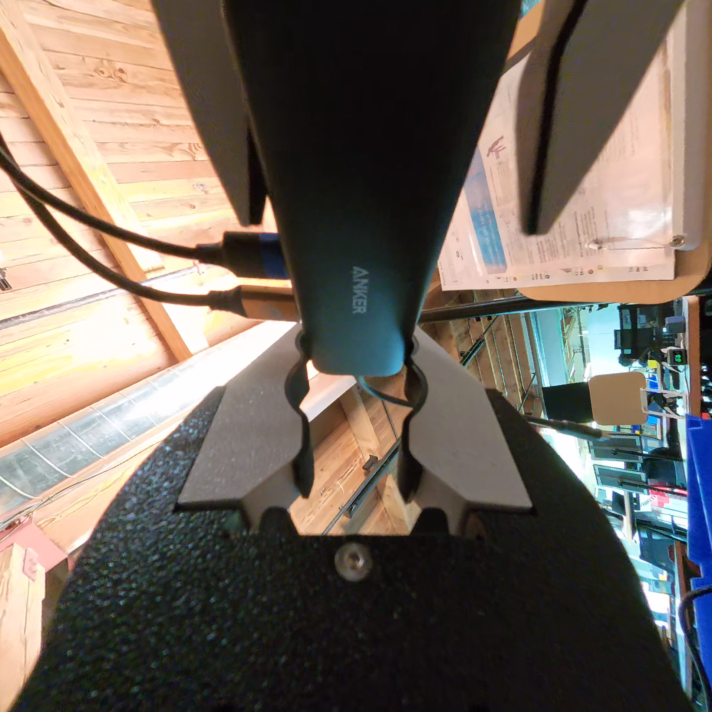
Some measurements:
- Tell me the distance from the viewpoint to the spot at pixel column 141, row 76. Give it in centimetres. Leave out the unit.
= 219.6
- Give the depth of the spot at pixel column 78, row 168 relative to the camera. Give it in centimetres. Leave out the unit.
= 171.2
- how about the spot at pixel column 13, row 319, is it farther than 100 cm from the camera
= Yep
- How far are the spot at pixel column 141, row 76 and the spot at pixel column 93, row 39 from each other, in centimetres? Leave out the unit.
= 27.8
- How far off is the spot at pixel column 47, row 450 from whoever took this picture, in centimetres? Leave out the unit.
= 125.0
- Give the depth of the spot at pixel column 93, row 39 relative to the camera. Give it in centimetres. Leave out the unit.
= 200.7
